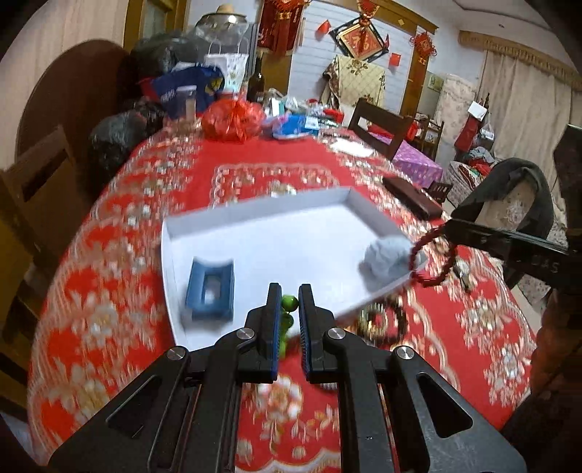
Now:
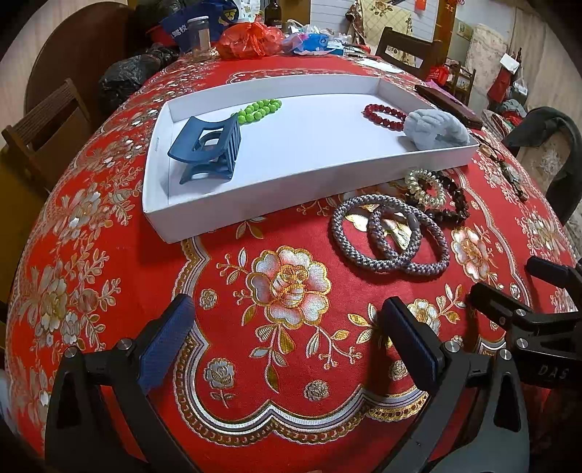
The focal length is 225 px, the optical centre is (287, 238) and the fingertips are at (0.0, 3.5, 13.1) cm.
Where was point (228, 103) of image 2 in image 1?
[219, 222]
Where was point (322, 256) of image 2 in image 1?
[298, 379]
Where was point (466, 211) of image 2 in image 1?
[405, 329]
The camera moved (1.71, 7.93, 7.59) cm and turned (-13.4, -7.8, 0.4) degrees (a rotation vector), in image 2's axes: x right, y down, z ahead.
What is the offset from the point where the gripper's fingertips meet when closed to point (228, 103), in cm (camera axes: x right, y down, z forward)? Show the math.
In image 1: (219, 222)
Lens distortion: too large to triangulate
Estimated depth ≈ 25.1 cm
Right of the camera ≈ -7.9 cm
Down from the camera ≈ -17.8 cm
From the fingertips = (right, down, depth) − fingertips = (-7.9, -17.8, 25.1) − (0.0, 3.5, 13.1) = (-7.9, -21.3, 12.0) cm
Between the fingers? no
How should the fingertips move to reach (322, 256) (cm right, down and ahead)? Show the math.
In image 1: (298, 379)
Lens distortion: too large to triangulate
Estimated depth ≈ 13.3 cm
Right of the camera = (x − centre x) × depth / focal length = (322 − 287) × 13.3 / 225 = 2.1 cm
Down from the camera = (y − centre y) × depth / focal length = (256 − 238) × 13.3 / 225 = 1.1 cm
From the fingertips = (right, down, depth) − fingertips = (2.1, 1.1, 13.3) − (0.0, 3.5, 13.1) = (2.1, -2.4, 0.2) cm
Between the fingers? no
